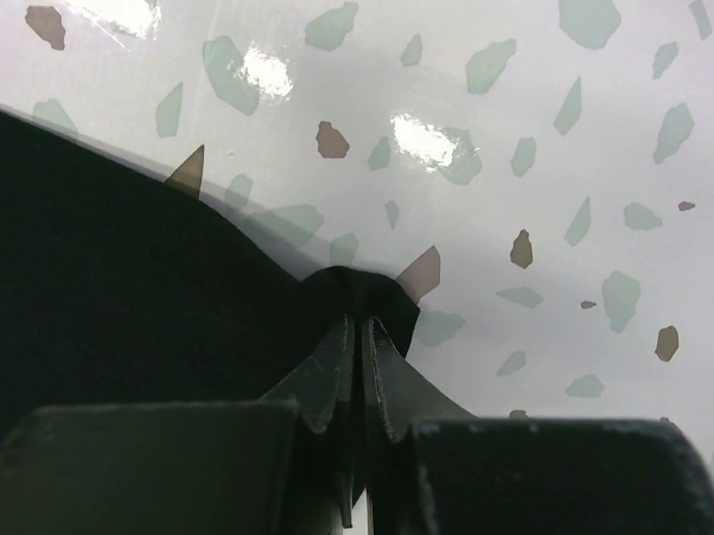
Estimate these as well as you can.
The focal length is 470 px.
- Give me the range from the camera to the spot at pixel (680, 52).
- About 12.9 cm.
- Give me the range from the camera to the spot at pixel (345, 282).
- About 14.7 cm.
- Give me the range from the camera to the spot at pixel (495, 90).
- About 13.1 cm.
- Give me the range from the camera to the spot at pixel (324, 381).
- About 9.2 cm.
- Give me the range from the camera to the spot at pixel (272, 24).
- About 12.4 cm.
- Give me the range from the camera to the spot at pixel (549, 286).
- About 15.1 cm.
